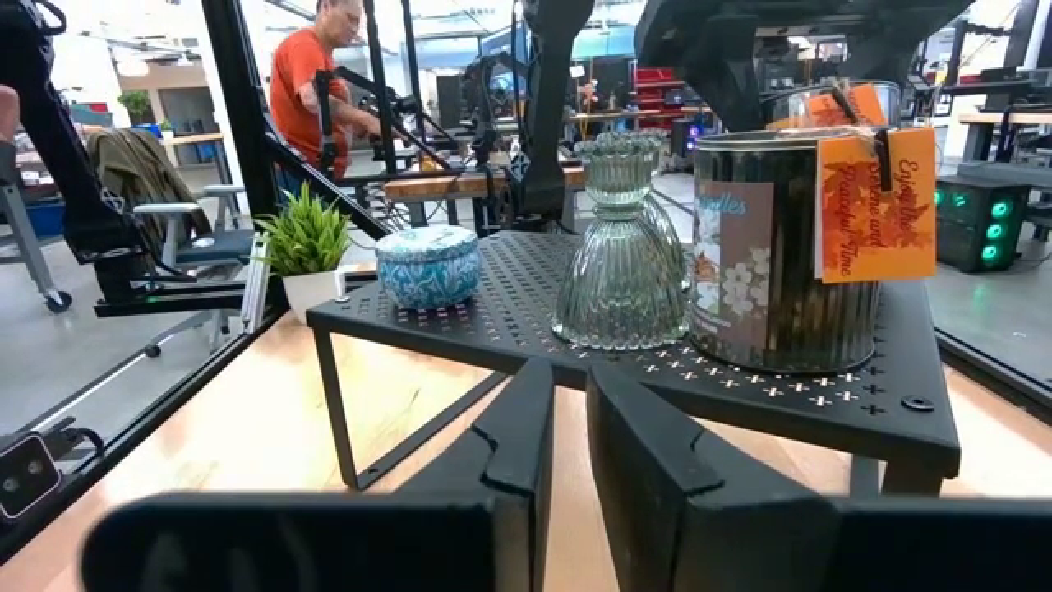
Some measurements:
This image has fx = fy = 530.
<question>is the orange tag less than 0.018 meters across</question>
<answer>No.</answer>
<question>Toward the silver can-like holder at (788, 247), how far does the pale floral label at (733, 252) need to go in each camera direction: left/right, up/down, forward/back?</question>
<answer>Right by 0.015 meters, up by 0.001 meters, back by 0.012 meters.</answer>
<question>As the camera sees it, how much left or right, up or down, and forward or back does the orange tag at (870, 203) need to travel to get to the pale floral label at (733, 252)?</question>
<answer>Left by 0.037 meters, down by 0.015 meters, forward by 0.026 meters.</answer>
